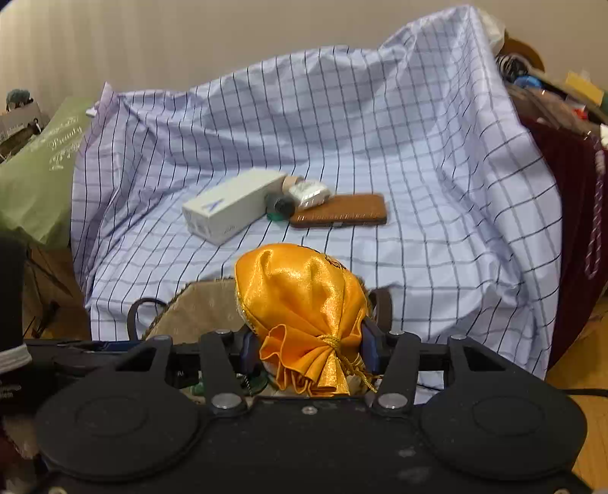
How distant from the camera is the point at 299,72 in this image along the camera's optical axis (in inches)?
21.71

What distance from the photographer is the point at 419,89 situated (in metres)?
0.515

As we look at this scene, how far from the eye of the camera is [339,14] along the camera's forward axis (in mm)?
489

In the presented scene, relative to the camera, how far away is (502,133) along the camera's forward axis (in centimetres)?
28.8

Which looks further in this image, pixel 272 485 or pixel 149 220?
pixel 149 220

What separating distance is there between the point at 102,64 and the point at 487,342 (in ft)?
3.609

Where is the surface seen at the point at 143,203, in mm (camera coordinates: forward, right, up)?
(559, -379, 106)

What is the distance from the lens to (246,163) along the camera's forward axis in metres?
0.654

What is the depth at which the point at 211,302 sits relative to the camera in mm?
359

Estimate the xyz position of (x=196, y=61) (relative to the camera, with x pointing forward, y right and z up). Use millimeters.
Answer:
(559, -289, 474)

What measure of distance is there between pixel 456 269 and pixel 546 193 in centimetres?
15.7

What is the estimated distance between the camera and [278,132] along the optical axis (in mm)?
627

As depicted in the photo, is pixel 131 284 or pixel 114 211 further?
pixel 114 211

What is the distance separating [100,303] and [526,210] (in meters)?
0.640

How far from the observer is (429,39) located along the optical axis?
18.30 inches

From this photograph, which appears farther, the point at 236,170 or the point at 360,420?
the point at 236,170

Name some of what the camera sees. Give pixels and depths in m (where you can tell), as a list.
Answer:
- basket [201, 308]: 0.355 m
- dark red cloth [570, 182]
- orange satin drawstring pouch [304, 300]: 0.108 m

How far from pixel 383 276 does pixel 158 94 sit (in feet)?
2.322
